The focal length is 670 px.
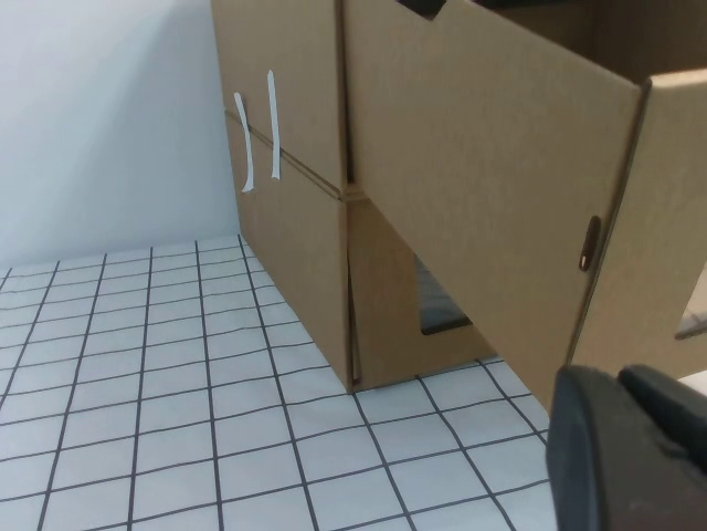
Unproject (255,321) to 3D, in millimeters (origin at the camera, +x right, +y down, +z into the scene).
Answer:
(-77, 40, 566)

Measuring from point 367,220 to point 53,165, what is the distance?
1.317 ft

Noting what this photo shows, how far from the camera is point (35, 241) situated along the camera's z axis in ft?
2.281

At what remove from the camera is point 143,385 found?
1.592 feet

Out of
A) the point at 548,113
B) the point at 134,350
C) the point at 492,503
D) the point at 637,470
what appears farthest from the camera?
the point at 134,350

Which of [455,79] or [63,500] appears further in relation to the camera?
[63,500]

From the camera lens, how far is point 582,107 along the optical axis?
7.68 inches

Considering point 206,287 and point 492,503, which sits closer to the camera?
point 492,503

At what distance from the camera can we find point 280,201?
54.1cm

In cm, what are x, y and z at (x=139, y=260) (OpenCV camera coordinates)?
(-21.7, -1.5, 70.3)

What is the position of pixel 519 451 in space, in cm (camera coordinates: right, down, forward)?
(10.3, 10.5, 40.0)

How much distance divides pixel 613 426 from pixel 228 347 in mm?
455

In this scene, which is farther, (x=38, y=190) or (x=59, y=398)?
(x=38, y=190)

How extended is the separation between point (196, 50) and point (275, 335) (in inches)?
11.97

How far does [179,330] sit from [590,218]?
0.418 meters

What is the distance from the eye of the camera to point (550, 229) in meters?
0.224

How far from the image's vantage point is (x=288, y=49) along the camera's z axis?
17.09 inches

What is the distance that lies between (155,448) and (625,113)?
34.3 centimetres

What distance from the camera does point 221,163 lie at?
71.0 centimetres

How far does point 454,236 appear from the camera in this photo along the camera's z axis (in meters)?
0.291

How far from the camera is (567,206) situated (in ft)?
0.697

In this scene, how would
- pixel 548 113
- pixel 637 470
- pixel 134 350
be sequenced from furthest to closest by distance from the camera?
1. pixel 134 350
2. pixel 548 113
3. pixel 637 470

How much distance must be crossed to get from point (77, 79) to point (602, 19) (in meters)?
0.467
